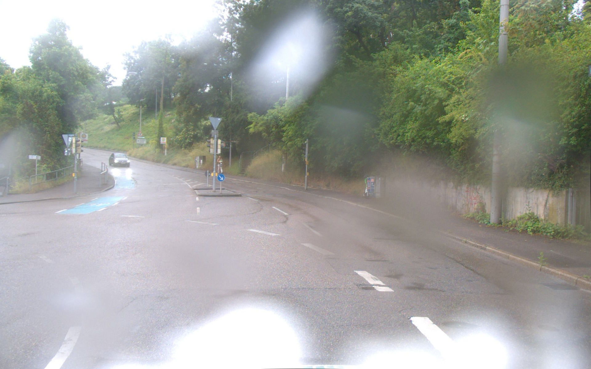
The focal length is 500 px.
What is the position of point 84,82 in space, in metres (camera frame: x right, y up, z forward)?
(-16.34, 7.14, 37.60)

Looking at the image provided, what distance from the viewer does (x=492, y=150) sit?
16.1 meters

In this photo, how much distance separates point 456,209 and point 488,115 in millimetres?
3751

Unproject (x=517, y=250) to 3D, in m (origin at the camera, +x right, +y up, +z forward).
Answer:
(4.49, -1.37, 10.29)

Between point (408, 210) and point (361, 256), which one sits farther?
point (408, 210)

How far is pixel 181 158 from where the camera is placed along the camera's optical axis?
2538 inches

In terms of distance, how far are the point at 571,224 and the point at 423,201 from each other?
10.1 meters

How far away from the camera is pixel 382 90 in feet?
78.2

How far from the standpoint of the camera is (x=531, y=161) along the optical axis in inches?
543

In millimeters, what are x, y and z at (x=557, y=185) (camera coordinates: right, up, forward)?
(6593, -90, 12748)

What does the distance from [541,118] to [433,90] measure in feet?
20.5

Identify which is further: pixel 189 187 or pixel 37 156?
pixel 189 187

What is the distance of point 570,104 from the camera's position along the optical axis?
37.5ft

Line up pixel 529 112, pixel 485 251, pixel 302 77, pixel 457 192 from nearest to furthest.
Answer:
pixel 485 251, pixel 529 112, pixel 457 192, pixel 302 77

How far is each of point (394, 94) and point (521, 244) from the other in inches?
436

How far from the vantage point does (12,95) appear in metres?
34.3

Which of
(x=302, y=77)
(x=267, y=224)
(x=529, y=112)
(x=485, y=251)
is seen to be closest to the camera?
(x=485, y=251)

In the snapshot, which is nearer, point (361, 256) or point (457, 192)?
point (361, 256)

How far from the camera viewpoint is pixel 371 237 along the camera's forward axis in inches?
503

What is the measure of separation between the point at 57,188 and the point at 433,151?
23.8 meters

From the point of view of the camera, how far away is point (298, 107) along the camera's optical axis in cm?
3476

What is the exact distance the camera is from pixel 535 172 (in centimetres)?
1377

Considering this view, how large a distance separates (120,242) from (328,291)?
6452 millimetres
